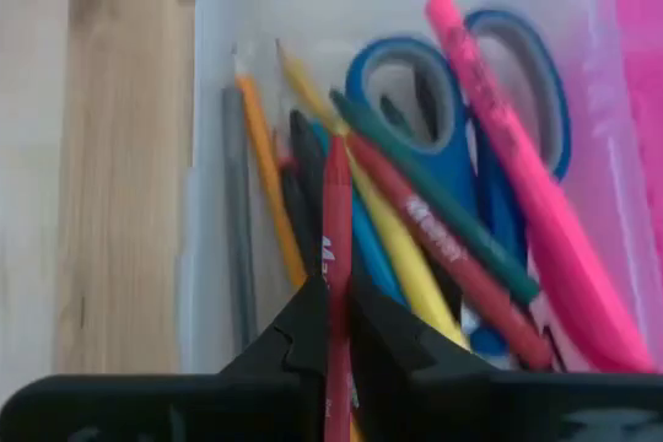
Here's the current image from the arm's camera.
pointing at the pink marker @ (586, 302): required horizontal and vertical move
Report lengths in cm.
Right: 7.1 centimeters, then down: 0.3 centimeters.
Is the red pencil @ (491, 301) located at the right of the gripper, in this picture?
Yes.
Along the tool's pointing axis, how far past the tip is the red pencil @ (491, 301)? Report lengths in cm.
About 0.6 centimeters.
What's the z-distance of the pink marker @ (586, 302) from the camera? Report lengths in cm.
About 11.0 centimeters.
